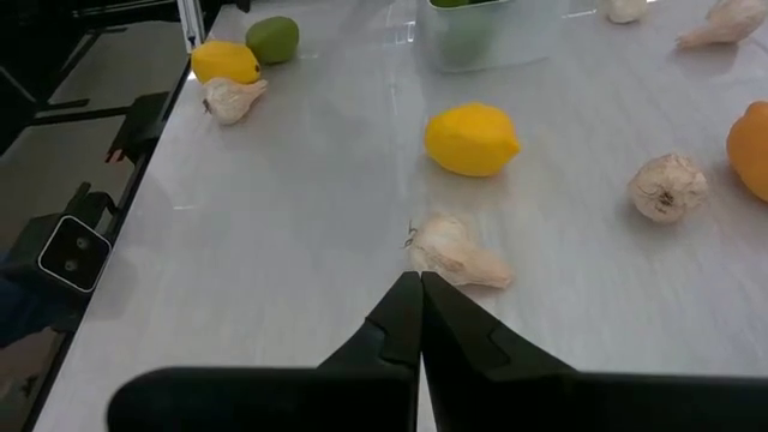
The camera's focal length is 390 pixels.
1. If the arm adds an item to the left end of the row formed by the lemon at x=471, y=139 and the garlic bulb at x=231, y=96, which one does it go next to, the lemon or the garlic bulb?
the garlic bulb
2. Which direction, right or left, do you sweep the lemon to get it closer to the gripper, as the camera sees it?
left
3. To push the garlic bulb toward the gripper, which side of it should your hand go on, right or left, as seen from the camera?
left
